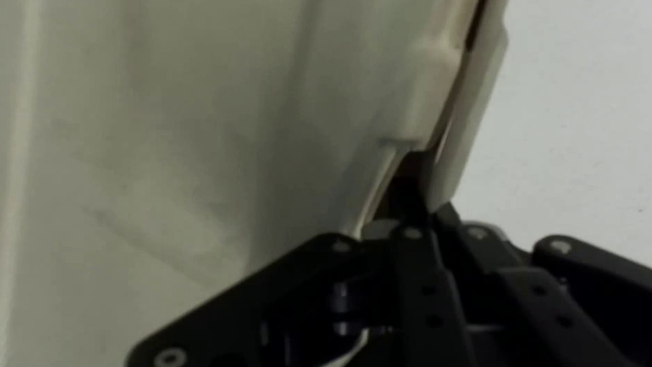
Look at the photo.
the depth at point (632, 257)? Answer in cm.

20.7 centimetres

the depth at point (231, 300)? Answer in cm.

10.1 centimetres

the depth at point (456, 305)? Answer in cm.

9.5 centimetres

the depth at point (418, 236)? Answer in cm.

12.7 centimetres

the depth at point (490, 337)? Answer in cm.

9.5 centimetres

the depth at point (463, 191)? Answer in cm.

21.0 centimetres

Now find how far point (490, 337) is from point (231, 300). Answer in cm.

4.9 centimetres

